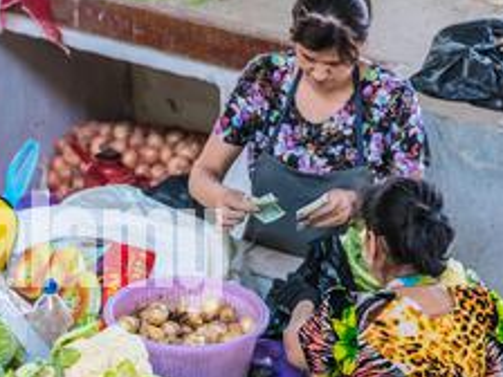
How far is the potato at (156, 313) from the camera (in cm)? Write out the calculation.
Edge pixels: (139, 313), (169, 313)
Real span ≈ 8.2 cm
Apparent span = 169 - 139 = 30 px
Focal length ≈ 3880 px
Distance from the camera = focal length · real span / apparent span = 3880 · 8.2 / 30 = 1060.5 cm
